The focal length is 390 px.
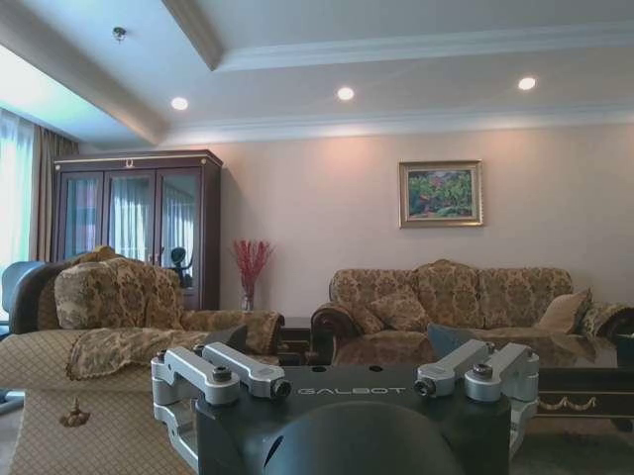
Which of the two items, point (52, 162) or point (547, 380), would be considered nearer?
point (547, 380)

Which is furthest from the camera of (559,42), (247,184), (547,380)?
(247,184)

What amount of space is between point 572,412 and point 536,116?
3.08 meters

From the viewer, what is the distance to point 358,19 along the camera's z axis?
2.64 m

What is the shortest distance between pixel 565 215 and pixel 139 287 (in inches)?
143.90

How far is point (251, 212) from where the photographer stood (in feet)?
12.90

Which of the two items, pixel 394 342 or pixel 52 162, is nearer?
pixel 394 342

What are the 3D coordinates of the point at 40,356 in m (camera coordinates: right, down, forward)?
(-1.047, 0.428, 1.454)

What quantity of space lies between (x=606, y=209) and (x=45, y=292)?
4338mm

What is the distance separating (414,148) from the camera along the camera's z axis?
3.84m

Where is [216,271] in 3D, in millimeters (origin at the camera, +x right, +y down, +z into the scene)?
(-995, 279, 3799)

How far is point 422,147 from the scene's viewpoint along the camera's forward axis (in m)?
3.83

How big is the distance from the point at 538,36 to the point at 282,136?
2313mm

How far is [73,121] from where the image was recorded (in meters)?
3.50

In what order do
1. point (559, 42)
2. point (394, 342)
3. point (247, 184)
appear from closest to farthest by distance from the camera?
point (394, 342), point (559, 42), point (247, 184)

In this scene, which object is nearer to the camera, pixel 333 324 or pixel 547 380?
pixel 547 380

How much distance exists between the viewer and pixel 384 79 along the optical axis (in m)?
3.21

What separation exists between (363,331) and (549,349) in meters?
1.24

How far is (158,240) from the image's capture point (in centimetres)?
355.8

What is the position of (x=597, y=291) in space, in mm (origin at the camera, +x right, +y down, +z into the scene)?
(2536, 441, 3521)

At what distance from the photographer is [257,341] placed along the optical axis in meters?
2.25

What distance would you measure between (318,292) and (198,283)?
1119mm

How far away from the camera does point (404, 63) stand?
2966 mm
